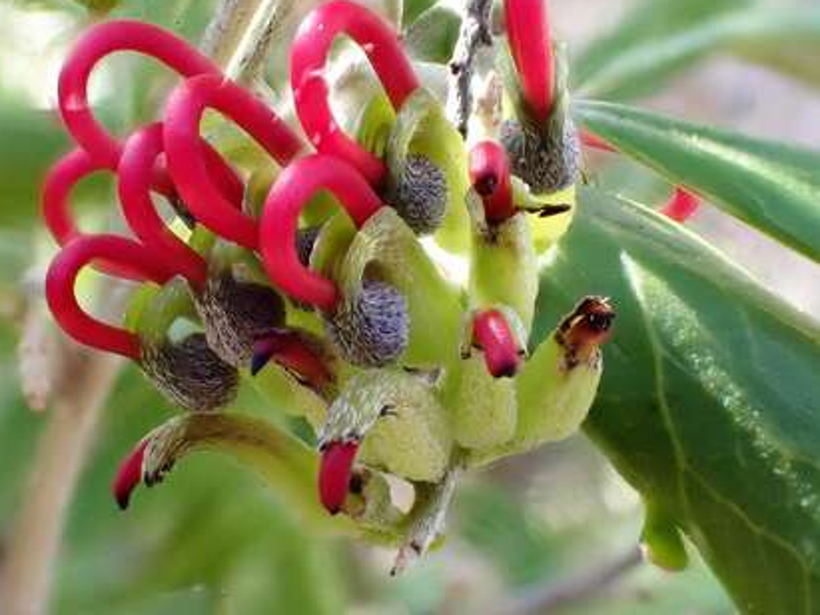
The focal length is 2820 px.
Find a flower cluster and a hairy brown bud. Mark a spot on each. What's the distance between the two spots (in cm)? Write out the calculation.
Flower cluster: pixel (338, 262), depth ≈ 14.7 cm
Hairy brown bud: pixel (190, 374), depth ≈ 15.2 cm
Offset in the image plane ≈ 1.0 cm
Depth offset = 15.2 - 14.7 = 0.5 cm
Total distance = √(offset in the image plane² + depth offset²) = √(1.0² + 0.5²) = 1.1 cm
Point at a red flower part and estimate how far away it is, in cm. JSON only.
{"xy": [527, 20], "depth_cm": 14.5}
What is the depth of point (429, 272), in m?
0.149
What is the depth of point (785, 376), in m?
0.164
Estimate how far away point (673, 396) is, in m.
0.164
